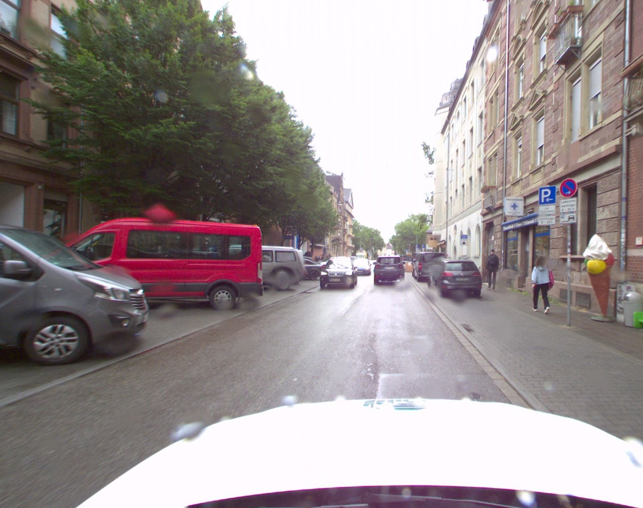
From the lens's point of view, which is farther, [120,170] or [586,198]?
[120,170]

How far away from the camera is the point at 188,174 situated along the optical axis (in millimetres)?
15636

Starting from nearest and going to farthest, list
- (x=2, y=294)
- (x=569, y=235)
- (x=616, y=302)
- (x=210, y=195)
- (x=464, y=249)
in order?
(x=2, y=294), (x=616, y=302), (x=569, y=235), (x=210, y=195), (x=464, y=249)

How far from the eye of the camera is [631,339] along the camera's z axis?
5831 millimetres

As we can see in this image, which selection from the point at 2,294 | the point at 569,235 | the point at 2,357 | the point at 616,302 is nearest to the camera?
the point at 2,294

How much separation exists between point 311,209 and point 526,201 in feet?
78.2

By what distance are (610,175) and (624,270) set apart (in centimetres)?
242

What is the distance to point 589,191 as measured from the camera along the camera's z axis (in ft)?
32.2

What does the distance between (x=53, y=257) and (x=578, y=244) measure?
39.3 ft

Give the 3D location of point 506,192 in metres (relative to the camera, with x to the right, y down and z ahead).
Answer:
(9.33, -3.07, 17.59)

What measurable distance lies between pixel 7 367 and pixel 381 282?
1906 centimetres

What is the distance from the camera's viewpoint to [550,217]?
7.91 metres

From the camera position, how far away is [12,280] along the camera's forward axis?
19.4 feet

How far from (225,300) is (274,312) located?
1471 millimetres

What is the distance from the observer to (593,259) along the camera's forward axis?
7.83 metres

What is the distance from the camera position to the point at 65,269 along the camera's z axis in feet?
20.1

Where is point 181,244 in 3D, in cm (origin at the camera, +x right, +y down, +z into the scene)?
(-363, -25, 1107)

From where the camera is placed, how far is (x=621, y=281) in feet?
25.9

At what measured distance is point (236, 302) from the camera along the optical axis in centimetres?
1212

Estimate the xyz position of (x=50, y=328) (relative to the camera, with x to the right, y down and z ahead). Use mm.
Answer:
(-3646, 1030, 6017)

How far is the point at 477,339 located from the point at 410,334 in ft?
4.29

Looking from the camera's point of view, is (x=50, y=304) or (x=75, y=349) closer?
(x=50, y=304)

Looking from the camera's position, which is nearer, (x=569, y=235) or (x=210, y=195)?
(x=569, y=235)
